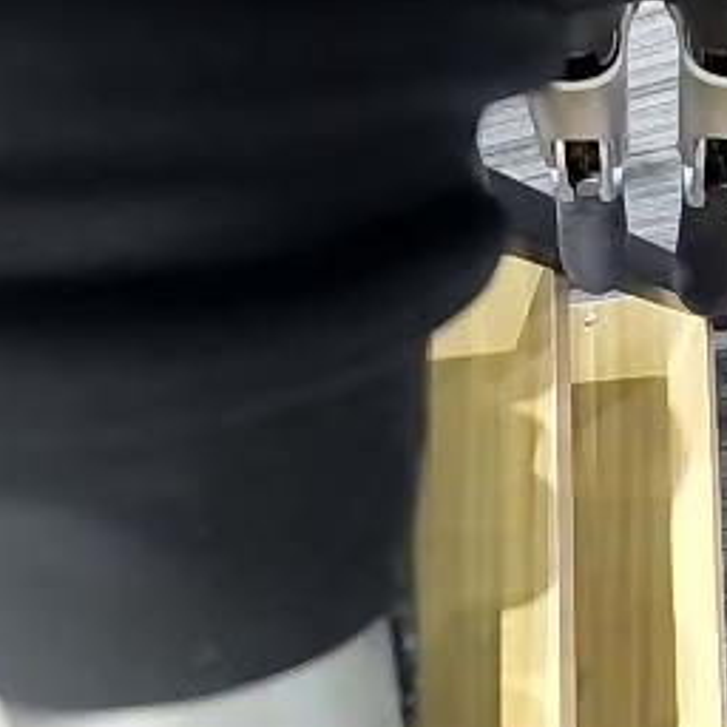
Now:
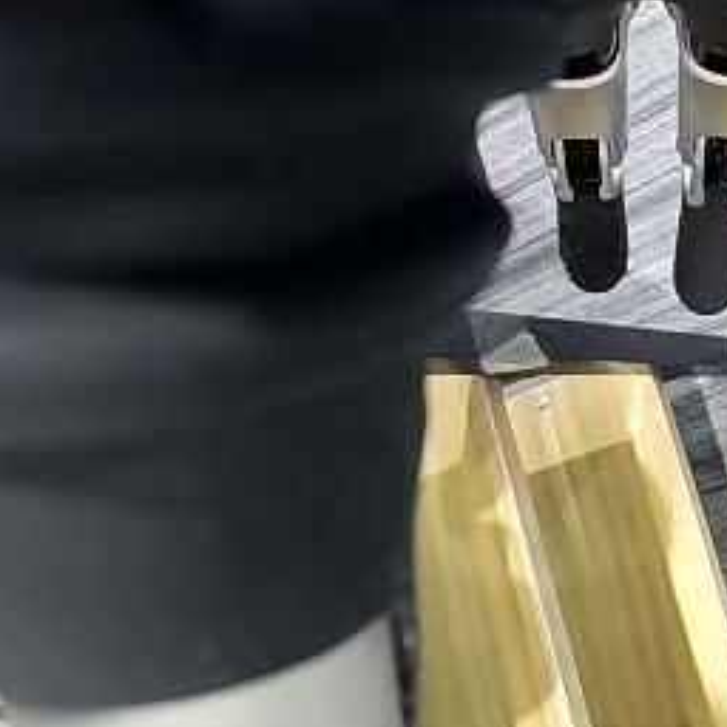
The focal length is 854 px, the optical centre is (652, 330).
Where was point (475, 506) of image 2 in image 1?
[515, 397]
